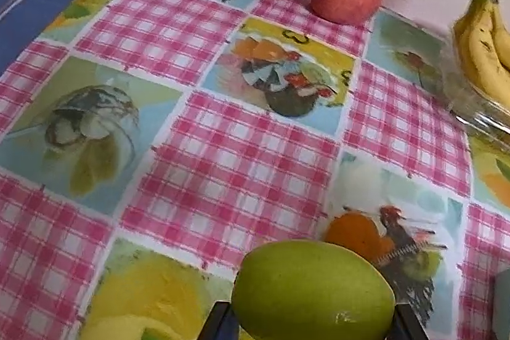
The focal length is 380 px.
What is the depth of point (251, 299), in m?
0.100
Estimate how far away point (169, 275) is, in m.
0.211
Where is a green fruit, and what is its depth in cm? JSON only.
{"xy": [313, 301], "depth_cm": 9.8}
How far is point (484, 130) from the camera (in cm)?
34.4
